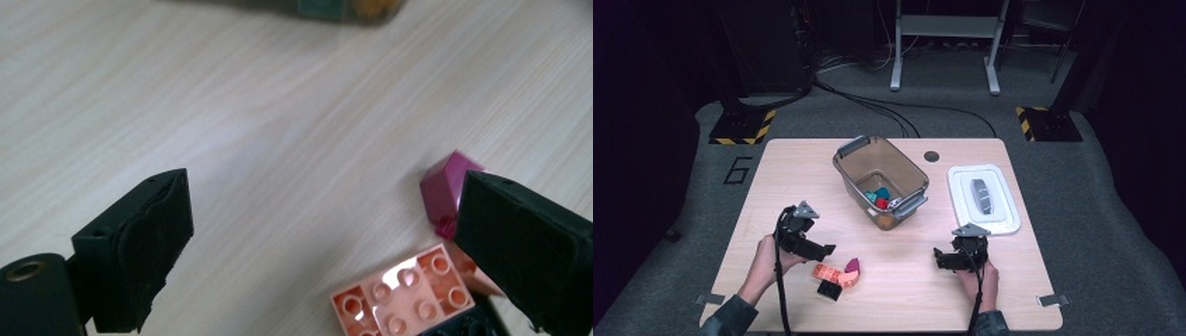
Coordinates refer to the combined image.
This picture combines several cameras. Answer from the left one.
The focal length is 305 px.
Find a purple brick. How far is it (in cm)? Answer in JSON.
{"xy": [449, 189], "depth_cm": 15.1}
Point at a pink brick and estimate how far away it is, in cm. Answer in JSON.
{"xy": [401, 297], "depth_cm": 14.5}
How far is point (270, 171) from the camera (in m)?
0.184
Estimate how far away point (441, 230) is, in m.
0.165
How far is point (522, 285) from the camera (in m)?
0.071
